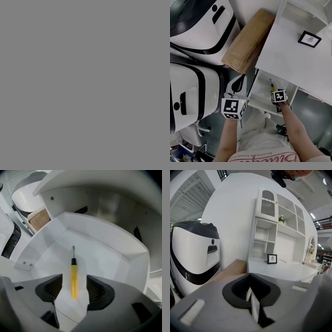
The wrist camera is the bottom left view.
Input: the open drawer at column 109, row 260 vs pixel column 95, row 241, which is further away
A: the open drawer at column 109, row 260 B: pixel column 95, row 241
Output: B
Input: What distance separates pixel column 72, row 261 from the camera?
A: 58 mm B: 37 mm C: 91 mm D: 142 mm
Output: D
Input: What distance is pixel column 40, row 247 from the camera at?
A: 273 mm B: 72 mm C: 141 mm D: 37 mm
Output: C
